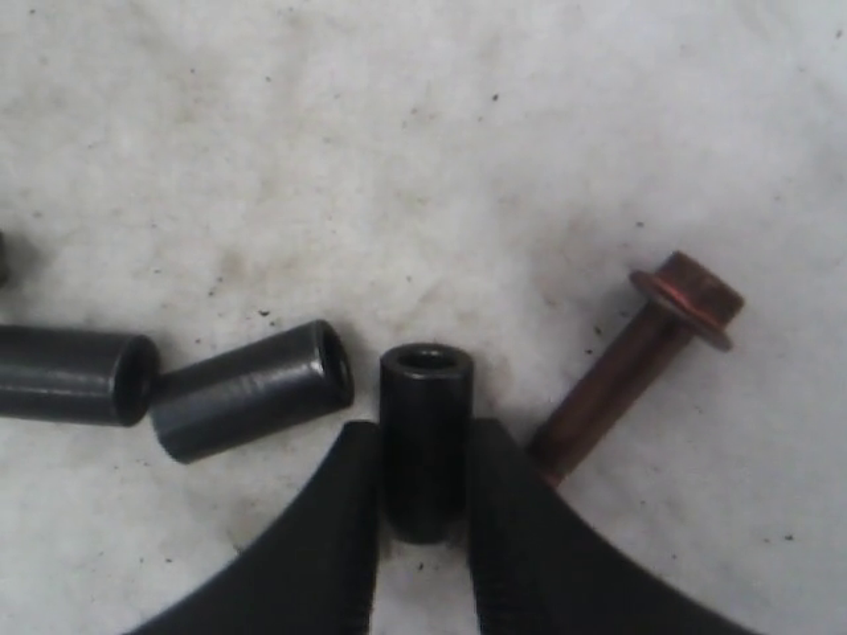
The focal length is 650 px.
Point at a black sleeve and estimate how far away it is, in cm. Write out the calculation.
Position in the image: (424, 389)
Opposite edges: (426, 343), (426, 543)
Size in the image = 543 − 343 = 200 px
Actual size ≈ 3.7 cm
Depth = focal length × actual size / size in the image = 650 × 3.7 / 200 = 12.0 cm
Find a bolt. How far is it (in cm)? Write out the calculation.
Position in the image: (635, 359)
Opposite edges: (551, 412), (720, 279)
Size in the image = √((720 − 551)² + (412 − 279)²) = 215 px
Actual size ≈ 3.9 cm
Depth = focal length × actual size / size in the image = 650 × 3.9 / 215 = 11.8 cm
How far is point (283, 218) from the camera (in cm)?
12.6
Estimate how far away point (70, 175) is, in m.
0.126
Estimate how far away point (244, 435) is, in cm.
12.0
